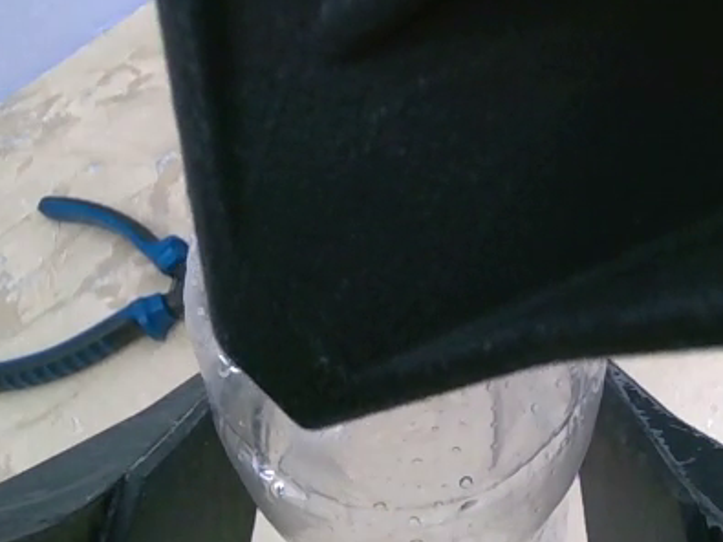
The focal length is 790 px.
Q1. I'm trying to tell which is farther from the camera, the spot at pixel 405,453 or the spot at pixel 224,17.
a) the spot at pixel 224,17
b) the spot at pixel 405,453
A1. b

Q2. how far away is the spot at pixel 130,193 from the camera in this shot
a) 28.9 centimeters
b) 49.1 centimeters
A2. b

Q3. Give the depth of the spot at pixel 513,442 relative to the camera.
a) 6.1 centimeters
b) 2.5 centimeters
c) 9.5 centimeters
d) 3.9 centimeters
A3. c

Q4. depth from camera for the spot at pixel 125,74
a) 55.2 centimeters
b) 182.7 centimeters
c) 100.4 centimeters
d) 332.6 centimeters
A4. a

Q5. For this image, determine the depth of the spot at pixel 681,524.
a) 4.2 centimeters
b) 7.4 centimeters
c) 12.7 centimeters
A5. b

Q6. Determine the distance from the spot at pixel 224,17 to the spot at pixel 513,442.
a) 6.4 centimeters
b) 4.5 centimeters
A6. a

